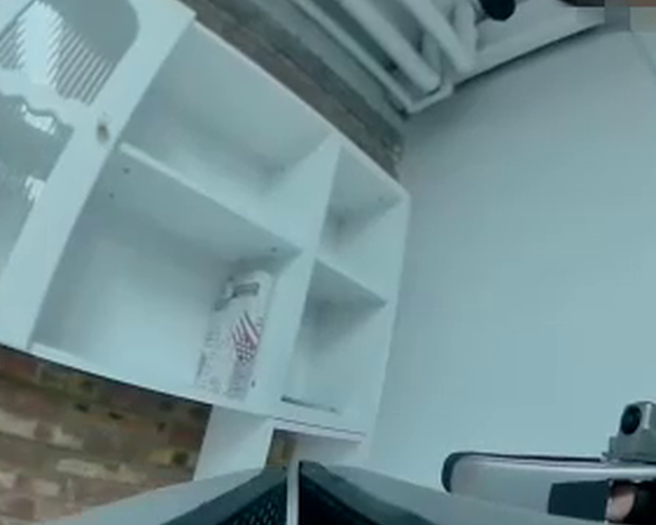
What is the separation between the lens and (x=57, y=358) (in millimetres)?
359

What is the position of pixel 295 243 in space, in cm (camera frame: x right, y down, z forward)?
(-6.2, -3.6, 67.4)

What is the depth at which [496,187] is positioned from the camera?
1.174 m

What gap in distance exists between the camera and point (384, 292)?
0.839 metres

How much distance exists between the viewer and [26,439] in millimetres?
495

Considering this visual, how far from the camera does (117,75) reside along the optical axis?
450 millimetres

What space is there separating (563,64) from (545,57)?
0.329 feet

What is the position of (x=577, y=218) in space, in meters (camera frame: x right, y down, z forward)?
(0.719, -0.134, 0.935)

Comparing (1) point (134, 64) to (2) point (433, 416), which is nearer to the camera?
(1) point (134, 64)

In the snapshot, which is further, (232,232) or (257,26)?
(257,26)

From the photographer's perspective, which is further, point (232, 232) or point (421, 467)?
point (421, 467)

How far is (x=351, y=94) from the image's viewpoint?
1.414 meters

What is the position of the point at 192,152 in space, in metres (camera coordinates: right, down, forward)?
(-0.318, -0.269, 0.795)

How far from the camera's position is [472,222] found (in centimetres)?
118.6

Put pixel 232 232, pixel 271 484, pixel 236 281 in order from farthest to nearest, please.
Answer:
pixel 236 281
pixel 232 232
pixel 271 484

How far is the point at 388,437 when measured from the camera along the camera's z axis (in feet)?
3.386

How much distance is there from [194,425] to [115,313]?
0.339 meters

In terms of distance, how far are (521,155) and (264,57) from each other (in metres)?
0.926

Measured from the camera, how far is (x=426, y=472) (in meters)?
0.904

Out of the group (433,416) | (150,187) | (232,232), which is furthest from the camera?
(433,416)

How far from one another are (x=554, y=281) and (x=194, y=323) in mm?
939

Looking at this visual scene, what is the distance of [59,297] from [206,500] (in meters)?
0.663

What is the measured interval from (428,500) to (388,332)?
772 millimetres
